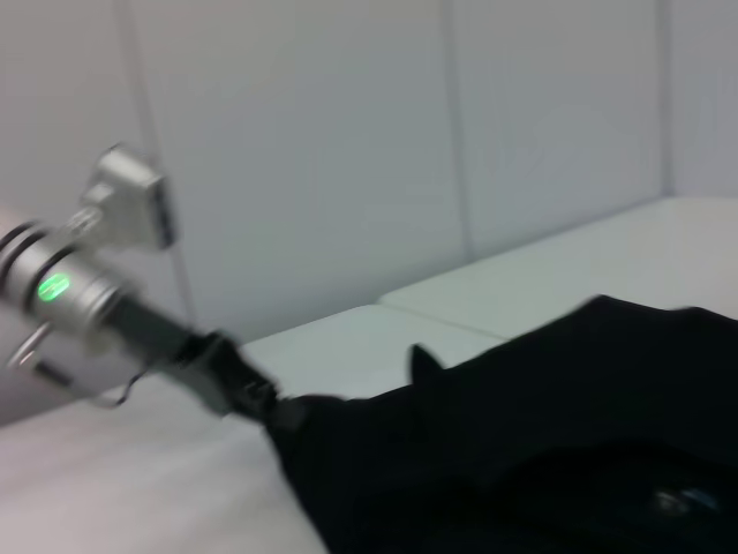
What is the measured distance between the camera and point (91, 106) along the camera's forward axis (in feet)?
2.45

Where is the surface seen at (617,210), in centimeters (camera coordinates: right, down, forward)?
(37.8, -10.7, 110.2)

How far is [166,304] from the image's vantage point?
82.1 centimetres

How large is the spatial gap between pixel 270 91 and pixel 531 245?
439 millimetres

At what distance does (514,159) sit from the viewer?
99.8cm

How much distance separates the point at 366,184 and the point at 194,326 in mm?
280

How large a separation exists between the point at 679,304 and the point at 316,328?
38.8 centimetres

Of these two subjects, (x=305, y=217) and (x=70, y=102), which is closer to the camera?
(x=70, y=102)

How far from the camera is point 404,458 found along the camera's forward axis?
1.519 ft

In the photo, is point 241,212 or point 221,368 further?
point 241,212

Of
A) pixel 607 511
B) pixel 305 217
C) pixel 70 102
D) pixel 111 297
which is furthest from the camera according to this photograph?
pixel 305 217

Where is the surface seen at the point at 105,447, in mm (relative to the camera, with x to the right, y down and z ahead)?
(-231, 144, 601)

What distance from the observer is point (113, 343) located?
48.2cm

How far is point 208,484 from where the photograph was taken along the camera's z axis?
50.5cm

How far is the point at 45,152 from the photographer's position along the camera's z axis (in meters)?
0.74

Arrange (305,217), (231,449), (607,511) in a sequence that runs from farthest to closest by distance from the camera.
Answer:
(305,217) → (231,449) → (607,511)

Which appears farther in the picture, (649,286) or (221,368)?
(649,286)

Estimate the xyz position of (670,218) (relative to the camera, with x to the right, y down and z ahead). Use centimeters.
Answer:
(42.7, -8.7, 102.1)

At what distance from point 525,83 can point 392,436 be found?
0.65 meters

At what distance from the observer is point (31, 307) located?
0.47 metres

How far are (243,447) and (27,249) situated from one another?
8.45 inches

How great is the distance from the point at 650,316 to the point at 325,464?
34.8 cm

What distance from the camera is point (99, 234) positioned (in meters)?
0.51
